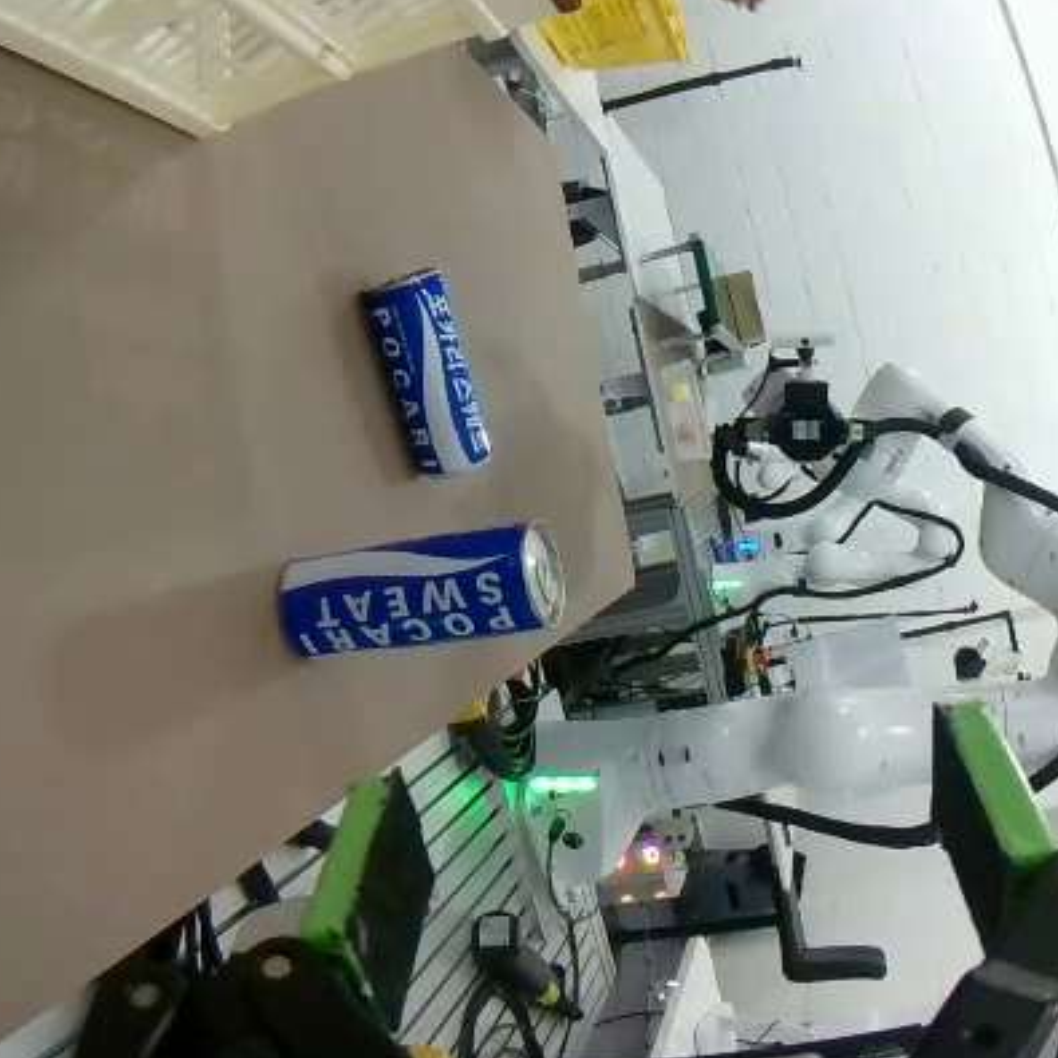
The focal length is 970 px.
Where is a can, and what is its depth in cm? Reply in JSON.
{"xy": [467, 585], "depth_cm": 43.0}
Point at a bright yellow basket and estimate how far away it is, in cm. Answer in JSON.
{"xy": [628, 22], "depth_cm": 130.7}
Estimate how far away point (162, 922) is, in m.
0.313
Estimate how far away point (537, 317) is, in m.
1.005
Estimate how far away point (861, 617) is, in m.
3.360
